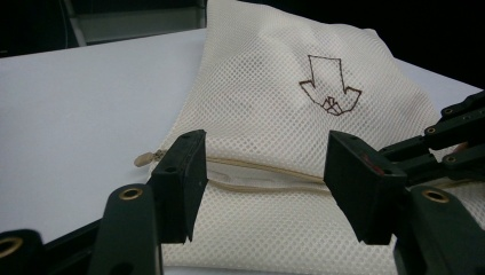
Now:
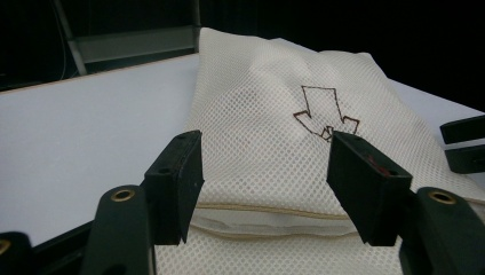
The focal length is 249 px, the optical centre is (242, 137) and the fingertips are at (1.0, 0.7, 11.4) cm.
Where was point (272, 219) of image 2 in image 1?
[274, 176]
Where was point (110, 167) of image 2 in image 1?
[118, 125]
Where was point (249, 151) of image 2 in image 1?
[254, 115]
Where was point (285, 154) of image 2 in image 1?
[289, 119]
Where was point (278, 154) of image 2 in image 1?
[283, 119]
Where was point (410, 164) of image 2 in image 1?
[406, 133]
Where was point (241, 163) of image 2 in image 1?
[248, 125]
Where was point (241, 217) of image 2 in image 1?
[245, 172]
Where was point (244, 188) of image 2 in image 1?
[251, 148]
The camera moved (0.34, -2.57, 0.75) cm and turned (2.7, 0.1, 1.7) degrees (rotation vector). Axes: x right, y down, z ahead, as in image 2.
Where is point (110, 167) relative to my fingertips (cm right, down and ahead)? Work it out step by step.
In image 1: (118, 125)
Lens distortion: small
Without the rotation = (118, 125) rotated by (-2.7, -0.1, -1.7) degrees = (117, 140)
Disparity in y = 140 - 167 = -27 px
Pixels from centre = 140 - 137 = 3 px
Depth = (focal length * move down - pixels from centre * move ahead) / disparity = (249 * (-2.57) - 3 * 0.75) / (-27) = (-639.93 - 2.25) / (-27) = -642.18 / (-27) = 23.8 cm
Right of the camera = (x - centre x) * depth / focal length = (110 - 242) * 23.8 / 249 = -12.6 cm
Down from the camera = (y - centre y) * depth / focal length = (167 - 137) * 23.8 / 249 = 2.9 cm
Offset = (right, down, depth) - fingertips = (-12.6, 2.9, 23.8) - (1.0, 0.7, 11.4) = (-13.6, 2.2, 12.4) cm
Between the fingers? no
